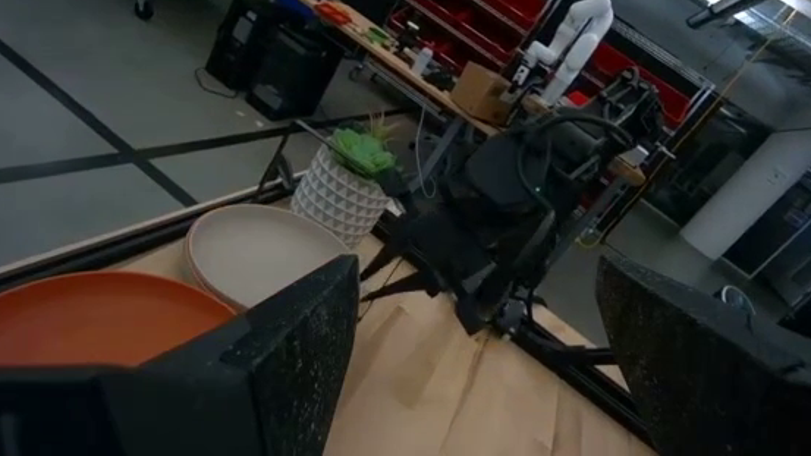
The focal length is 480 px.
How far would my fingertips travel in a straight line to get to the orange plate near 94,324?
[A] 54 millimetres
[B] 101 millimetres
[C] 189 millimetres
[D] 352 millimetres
[D]

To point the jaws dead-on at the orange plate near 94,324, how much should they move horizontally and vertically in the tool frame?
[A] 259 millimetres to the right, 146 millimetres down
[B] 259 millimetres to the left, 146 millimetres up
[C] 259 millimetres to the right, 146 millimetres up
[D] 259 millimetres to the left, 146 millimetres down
[D]

